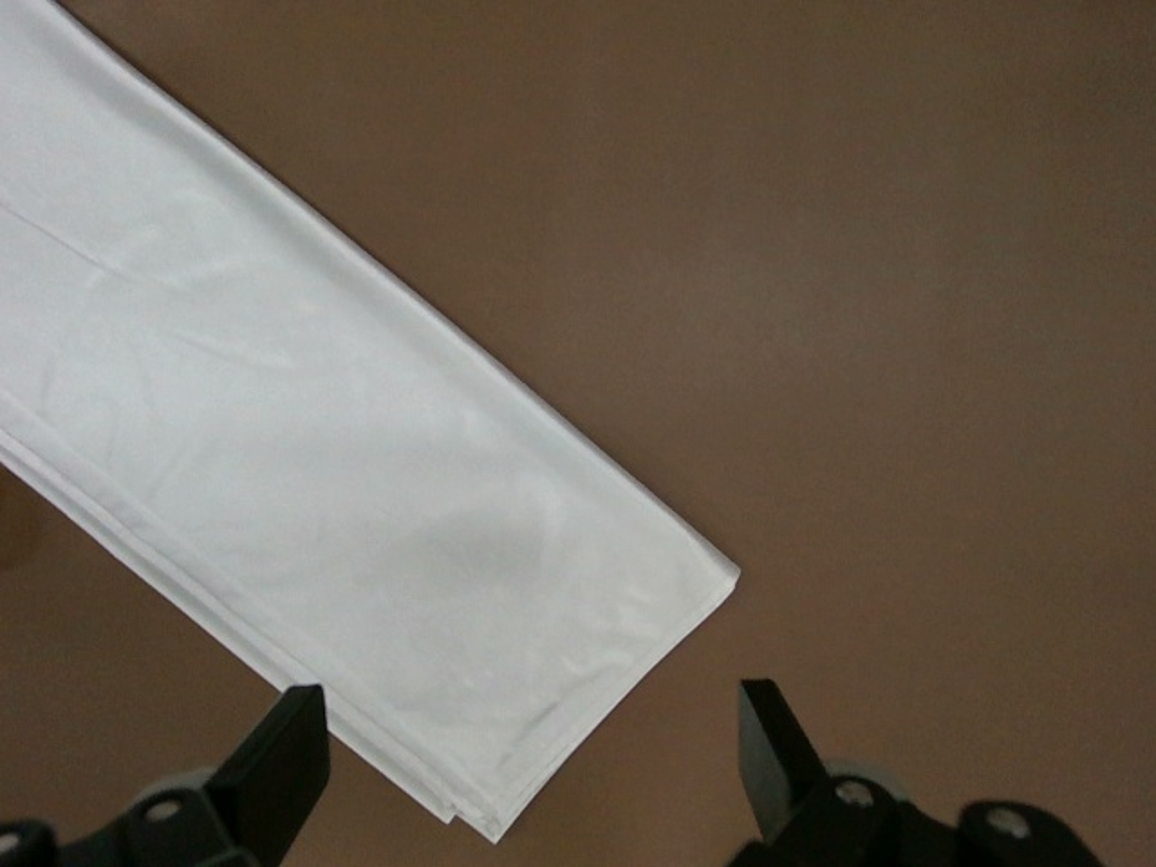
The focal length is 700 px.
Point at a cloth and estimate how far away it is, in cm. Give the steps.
Location: (535, 730)
Opposite edges: (137, 575), (386, 272)
Apparent span = sqrt((386 - 137)^2 + (575 - 272)^2) = 392 px
Actual span ≈ 36.3 cm
Distance from the camera = focal length * actual span / apparent span = 700 * 36.3 / 392 = 64.8 cm
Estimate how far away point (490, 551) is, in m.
0.637
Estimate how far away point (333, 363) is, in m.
0.629
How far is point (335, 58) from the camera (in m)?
0.605
